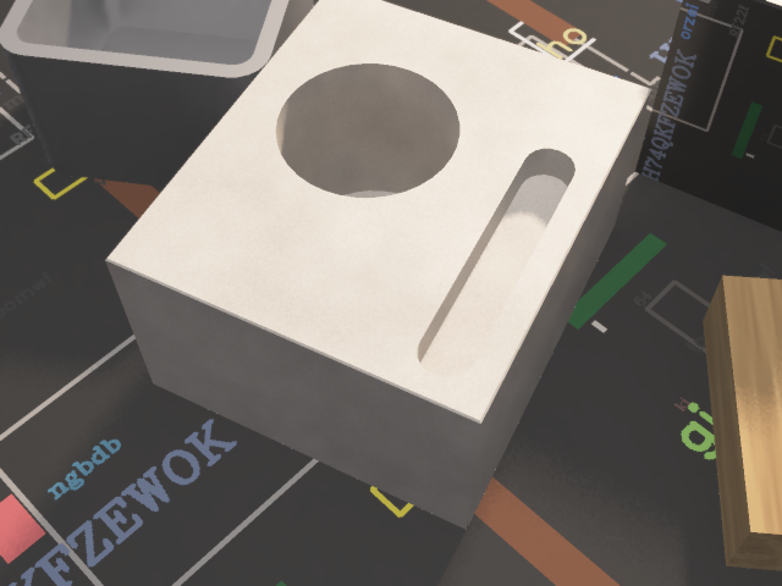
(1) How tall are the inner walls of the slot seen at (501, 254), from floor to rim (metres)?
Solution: 0.011
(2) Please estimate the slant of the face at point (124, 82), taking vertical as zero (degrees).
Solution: 0
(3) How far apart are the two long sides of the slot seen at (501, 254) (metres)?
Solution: 0.014
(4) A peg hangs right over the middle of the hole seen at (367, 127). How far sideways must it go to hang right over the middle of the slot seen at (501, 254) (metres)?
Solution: 0.057
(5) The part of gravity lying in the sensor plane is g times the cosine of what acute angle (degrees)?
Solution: 55
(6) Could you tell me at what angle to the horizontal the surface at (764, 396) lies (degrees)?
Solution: 0
